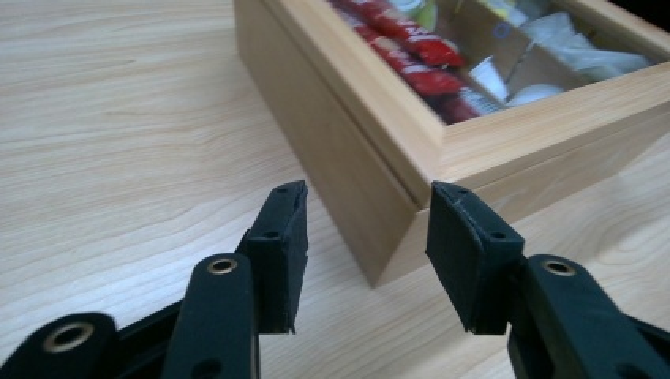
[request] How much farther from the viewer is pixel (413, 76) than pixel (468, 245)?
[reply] 0.094 m
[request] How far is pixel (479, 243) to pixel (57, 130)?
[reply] 0.256 m
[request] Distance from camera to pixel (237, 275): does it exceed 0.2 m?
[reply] No
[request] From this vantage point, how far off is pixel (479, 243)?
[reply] 0.071 m
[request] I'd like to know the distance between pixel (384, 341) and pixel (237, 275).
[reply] 0.124 m
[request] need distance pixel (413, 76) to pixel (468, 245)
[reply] 0.116 m
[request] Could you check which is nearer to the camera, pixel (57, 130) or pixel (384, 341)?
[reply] Pixel (384, 341)
